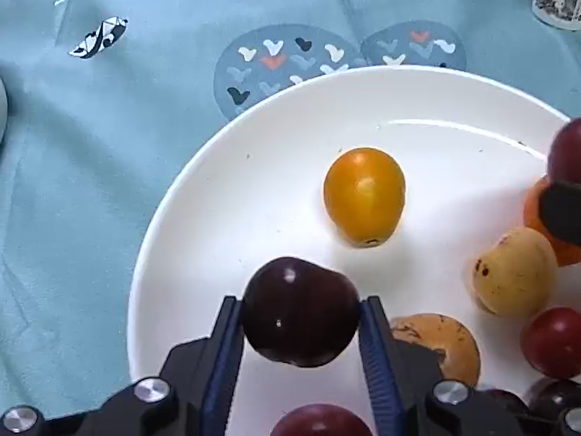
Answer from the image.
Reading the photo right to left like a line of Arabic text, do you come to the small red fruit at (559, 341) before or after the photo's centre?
before
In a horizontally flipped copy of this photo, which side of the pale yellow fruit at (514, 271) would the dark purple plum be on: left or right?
right
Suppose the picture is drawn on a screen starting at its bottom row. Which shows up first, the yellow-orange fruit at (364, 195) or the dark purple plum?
the dark purple plum
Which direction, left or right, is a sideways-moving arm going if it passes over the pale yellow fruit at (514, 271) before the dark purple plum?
left
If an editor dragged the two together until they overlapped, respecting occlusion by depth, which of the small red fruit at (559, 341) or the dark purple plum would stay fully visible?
the dark purple plum
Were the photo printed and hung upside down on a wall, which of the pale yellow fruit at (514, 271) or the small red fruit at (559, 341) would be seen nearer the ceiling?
the small red fruit
